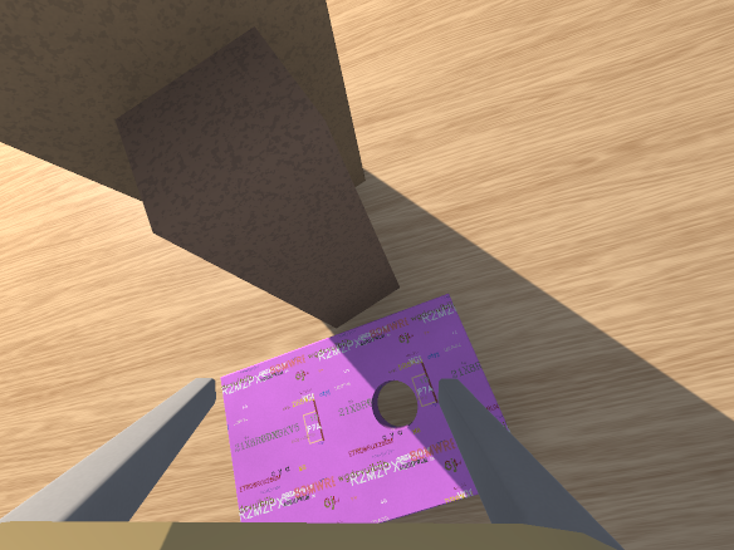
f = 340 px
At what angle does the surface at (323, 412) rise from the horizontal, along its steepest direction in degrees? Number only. 0
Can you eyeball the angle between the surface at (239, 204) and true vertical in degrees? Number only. 0
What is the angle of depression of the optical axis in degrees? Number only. 69
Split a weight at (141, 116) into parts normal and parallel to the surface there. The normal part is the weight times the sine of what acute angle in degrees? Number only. 90
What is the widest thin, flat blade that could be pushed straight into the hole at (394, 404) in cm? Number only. 2.2
